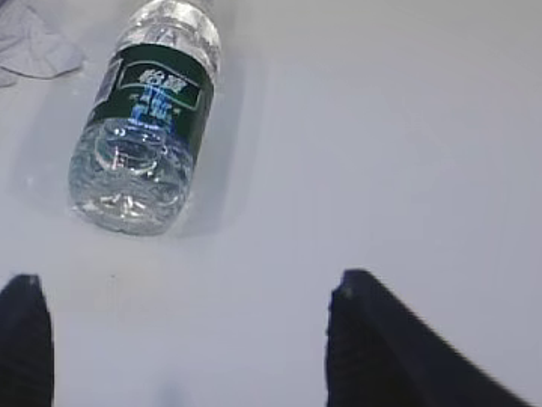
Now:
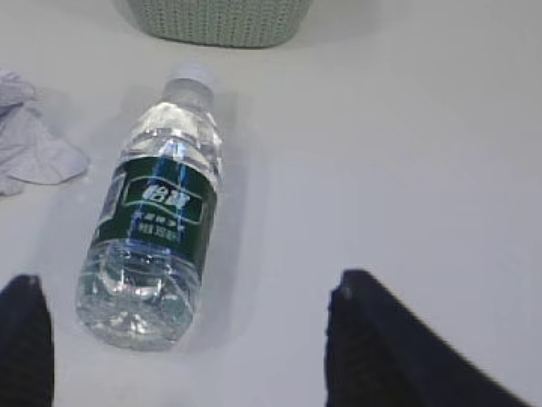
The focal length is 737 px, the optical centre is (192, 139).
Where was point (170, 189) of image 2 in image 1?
[167, 74]
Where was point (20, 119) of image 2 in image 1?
[14, 11]
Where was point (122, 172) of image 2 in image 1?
[119, 59]
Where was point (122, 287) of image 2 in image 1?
[116, 166]
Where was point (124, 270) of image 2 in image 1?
[118, 148]
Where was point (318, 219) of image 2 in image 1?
[315, 120]
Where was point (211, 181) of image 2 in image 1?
[209, 73]
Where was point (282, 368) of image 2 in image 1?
[274, 257]
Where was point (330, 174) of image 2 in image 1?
[328, 78]
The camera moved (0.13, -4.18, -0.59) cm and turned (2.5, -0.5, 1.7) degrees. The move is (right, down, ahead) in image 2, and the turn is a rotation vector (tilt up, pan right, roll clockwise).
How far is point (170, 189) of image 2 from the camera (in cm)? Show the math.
Same point in image 1: (167, 74)
Lens distortion: small
Without the rotation = (167, 74) rotated by (-2.5, 0.5, -1.7) degrees = (172, 107)
Disparity in y = 107 − 189 = -82 px
Pixels from centre = 107 − 139 = -32 px
Depth = (focal length × move down − pixels from centre × move ahead) / disparity = (737 × (-4.18) − (-32) × (-0.59)) / (-82) = (-3080.66 − 18.88) / (-82) = -3099.54 / (-82) = 37.8 cm
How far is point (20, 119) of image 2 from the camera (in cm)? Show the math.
Same point in image 1: (14, 11)
Lens distortion: small
Without the rotation = (14, 11) rotated by (-2.5, 0.5, -1.7) degrees = (19, 49)
Disparity in y = 49 − 119 = -70 px
Pixels from centre = 49 − 139 = -90 px
Depth = (focal length × move down − pixels from centre × move ahead) / disparity = (737 × (-4.18) − (-90) × (-0.59)) / (-70) = (-3080.66 − 53.1) / (-70) = -3133.76 / (-70) = 44.8 cm
